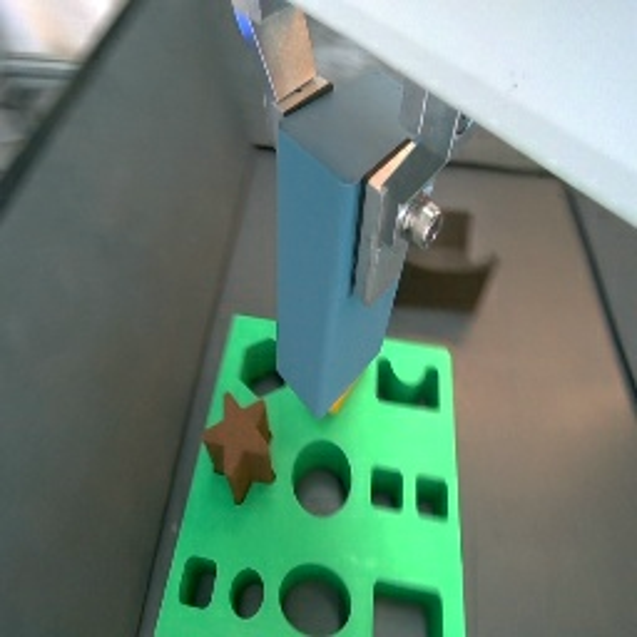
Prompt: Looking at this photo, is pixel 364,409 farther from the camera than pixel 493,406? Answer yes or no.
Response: no

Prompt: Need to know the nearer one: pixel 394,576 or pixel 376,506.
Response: pixel 394,576

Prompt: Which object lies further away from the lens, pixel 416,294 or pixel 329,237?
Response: pixel 416,294

